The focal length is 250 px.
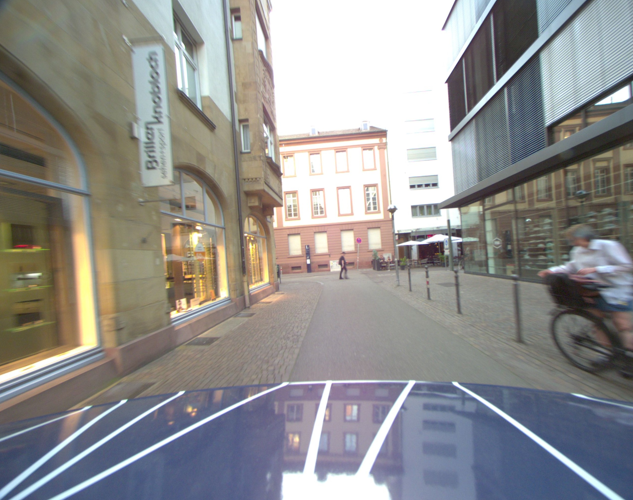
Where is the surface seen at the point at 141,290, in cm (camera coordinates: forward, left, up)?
(396, 270, -64)

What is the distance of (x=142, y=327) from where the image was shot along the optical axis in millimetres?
3895

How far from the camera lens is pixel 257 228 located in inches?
411

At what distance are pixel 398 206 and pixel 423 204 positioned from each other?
2.56 metres

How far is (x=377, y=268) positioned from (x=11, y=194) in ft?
66.4

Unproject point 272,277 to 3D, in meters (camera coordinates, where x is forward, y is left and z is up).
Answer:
(11.36, 1.97, -1.29)

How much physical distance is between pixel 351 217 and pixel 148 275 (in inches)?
863

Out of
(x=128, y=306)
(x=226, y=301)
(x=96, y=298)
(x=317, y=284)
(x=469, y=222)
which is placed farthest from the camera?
(x=469, y=222)

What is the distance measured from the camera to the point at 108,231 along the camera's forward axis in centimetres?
352

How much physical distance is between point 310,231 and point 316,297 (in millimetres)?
15609

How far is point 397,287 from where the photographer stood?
1111 cm

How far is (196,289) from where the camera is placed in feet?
22.0

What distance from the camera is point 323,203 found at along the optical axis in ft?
82.8

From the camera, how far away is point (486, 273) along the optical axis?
13.4 m

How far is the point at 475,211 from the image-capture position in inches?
933

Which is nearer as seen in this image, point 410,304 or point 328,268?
point 410,304

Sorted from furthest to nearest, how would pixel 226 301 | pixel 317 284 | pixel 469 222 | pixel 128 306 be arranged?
pixel 469 222 > pixel 317 284 > pixel 226 301 > pixel 128 306

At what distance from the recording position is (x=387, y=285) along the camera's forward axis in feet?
41.2

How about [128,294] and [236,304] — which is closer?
[128,294]

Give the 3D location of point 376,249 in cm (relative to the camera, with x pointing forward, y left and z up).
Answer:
(2445, -609, 0)

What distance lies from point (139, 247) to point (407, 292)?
29.3 ft

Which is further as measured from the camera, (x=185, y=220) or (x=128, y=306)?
(x=185, y=220)

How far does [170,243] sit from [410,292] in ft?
26.0
